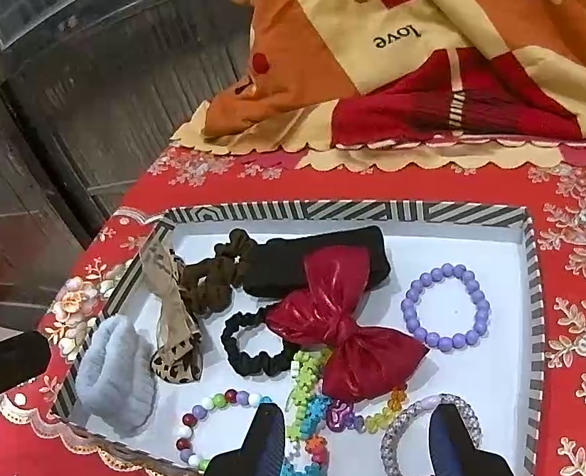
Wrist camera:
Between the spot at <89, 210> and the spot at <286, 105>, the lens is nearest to the spot at <286, 105>.
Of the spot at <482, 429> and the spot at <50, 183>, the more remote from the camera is the spot at <50, 183>.
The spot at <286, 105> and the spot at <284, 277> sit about 292 mm from each other.
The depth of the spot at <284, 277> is 325 mm.
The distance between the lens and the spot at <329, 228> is 377 mm.
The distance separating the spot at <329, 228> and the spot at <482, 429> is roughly 211 mm.
